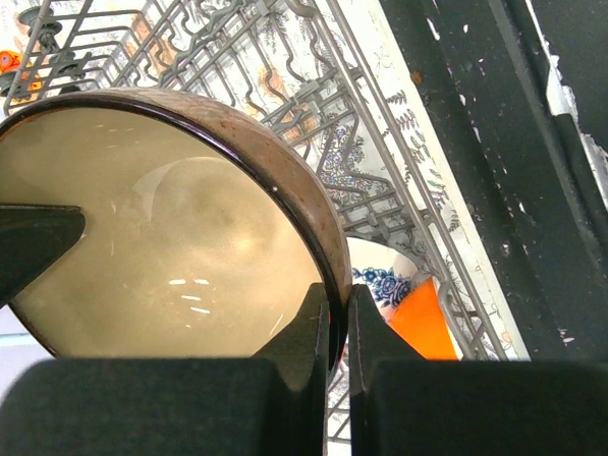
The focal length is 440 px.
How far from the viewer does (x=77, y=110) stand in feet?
0.43

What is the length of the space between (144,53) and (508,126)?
14.65 inches

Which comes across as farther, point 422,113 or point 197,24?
point 197,24

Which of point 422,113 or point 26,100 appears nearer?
point 422,113

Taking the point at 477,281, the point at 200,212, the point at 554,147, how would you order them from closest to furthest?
the point at 200,212 < the point at 554,147 < the point at 477,281

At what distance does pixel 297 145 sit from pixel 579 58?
0.23m

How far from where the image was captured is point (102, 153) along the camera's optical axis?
0.538 ft

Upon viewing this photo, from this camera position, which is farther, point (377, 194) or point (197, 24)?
point (197, 24)

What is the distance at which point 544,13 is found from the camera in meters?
0.23

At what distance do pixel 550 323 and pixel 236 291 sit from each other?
24.4 centimetres

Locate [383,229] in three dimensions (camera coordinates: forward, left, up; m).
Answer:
(0.367, -0.068, -0.001)

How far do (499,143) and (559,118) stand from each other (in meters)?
0.04

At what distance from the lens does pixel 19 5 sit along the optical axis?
59.2cm

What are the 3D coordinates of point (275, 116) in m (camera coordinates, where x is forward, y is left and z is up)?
(0.391, 0.024, 0.098)

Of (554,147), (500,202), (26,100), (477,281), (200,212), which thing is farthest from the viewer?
(26,100)

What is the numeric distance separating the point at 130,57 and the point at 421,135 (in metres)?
0.34

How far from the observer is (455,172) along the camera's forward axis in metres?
0.31

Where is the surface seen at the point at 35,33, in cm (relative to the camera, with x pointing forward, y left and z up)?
(39.7, 22.7, 16.6)

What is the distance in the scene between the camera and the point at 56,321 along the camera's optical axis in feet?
0.60

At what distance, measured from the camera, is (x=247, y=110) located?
41.3cm

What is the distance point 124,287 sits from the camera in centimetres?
19.9

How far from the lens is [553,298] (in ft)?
0.98

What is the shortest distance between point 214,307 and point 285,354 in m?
0.12
